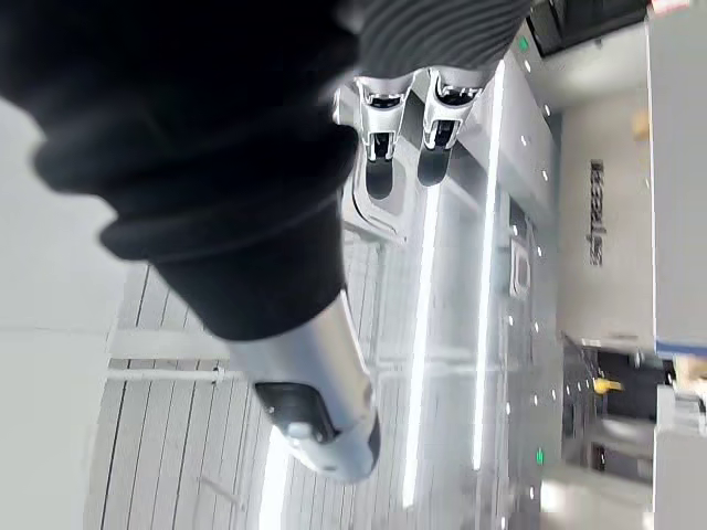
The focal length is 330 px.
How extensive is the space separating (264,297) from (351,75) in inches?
1.84

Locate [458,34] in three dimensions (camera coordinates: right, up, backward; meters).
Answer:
(0.031, 0.065, -0.089)

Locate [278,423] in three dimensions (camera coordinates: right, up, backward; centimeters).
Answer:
(-1.8, -4.0, -9.1)

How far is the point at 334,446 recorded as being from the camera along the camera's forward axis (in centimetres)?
8.7

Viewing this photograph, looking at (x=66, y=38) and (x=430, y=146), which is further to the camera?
(x=430, y=146)

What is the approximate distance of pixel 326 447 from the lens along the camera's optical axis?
0.088 m

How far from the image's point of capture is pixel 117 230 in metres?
0.061

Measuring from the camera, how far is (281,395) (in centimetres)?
8.4

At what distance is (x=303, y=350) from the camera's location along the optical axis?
8.1 centimetres

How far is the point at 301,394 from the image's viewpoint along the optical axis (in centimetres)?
8.4

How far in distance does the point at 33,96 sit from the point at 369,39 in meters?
0.072

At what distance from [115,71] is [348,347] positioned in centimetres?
7.2

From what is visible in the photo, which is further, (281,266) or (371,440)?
(371,440)

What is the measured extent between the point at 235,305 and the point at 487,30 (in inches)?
3.77

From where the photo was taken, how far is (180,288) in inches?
2.73

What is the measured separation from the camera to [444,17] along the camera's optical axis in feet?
0.261

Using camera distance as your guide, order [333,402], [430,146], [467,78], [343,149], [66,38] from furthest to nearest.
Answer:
[430,146]
[467,78]
[333,402]
[343,149]
[66,38]

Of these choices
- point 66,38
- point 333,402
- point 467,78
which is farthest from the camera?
point 467,78

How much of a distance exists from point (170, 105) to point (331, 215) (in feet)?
0.118

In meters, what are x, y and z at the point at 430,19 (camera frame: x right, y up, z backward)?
(0.021, 0.063, -0.081)

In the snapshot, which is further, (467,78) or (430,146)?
(430,146)

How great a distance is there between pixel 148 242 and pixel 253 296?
22mm

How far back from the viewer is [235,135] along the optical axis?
5.2 cm
